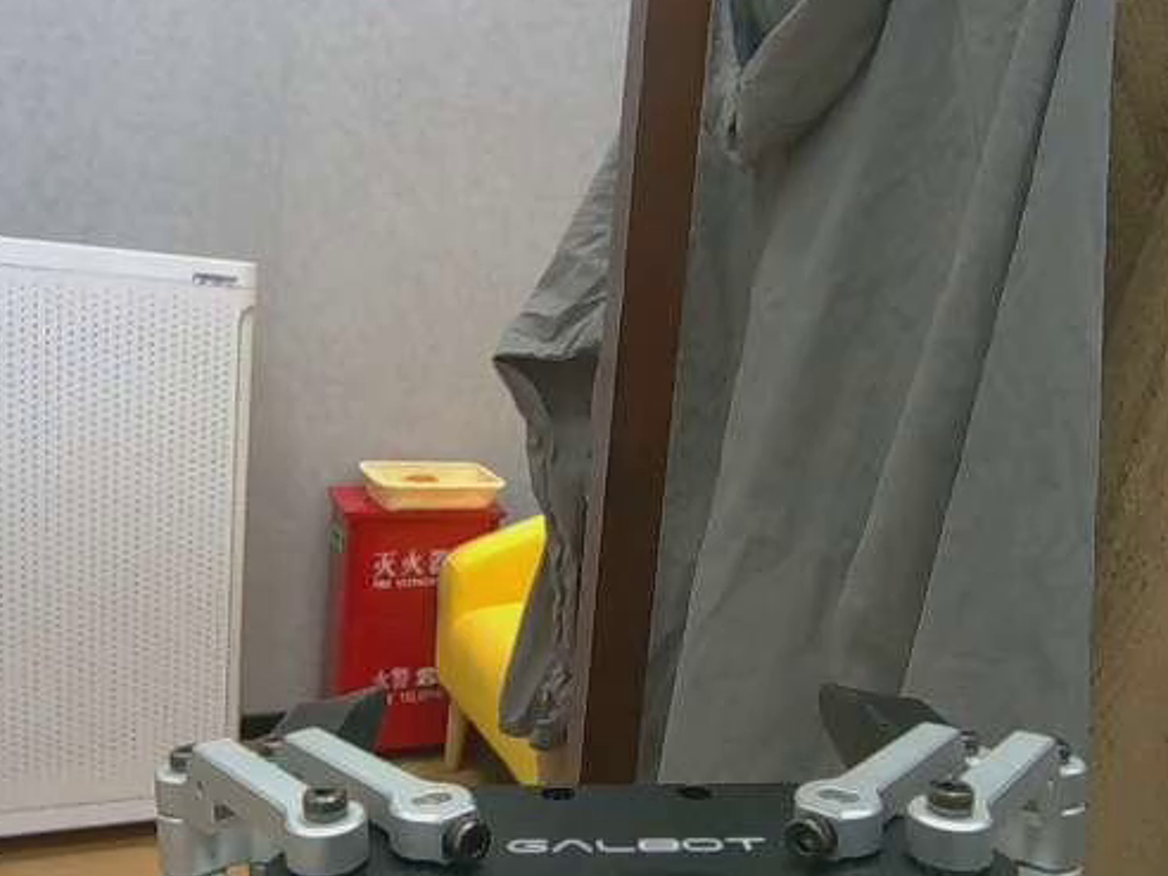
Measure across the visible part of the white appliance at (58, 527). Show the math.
Actual size ~ 93.2 cm
Edge pixels: (58, 245), (58, 827)
Apparent size = 827 - 245 = 582 px
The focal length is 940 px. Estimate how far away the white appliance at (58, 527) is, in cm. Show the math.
Distance from the camera = focal length * actual size / apparent size = 940 * 93.2 / 582 = 150.5 cm
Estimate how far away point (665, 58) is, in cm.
52.2
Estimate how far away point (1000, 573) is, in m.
0.328
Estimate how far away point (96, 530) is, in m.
1.465
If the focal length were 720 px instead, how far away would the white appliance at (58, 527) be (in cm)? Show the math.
Distance from the camera = focal length * actual size / apparent size = 720 * 93.2 / 582 = 115.3 cm
